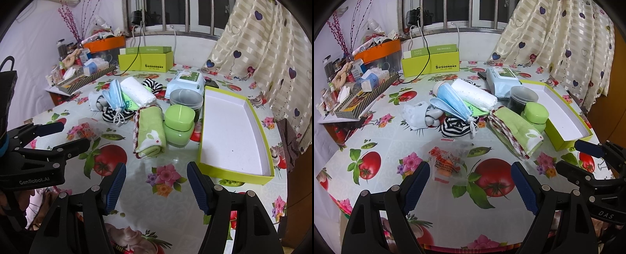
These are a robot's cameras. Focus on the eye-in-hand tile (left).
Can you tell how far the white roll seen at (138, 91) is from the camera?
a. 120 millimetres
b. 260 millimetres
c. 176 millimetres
b
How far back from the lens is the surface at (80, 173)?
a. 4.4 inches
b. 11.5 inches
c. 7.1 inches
c
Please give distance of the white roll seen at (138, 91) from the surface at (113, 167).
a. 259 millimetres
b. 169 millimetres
b
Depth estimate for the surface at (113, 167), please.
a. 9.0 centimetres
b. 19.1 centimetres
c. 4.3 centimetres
b
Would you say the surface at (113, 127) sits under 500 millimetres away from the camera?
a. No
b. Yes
b
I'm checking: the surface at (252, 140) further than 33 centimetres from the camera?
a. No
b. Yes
a
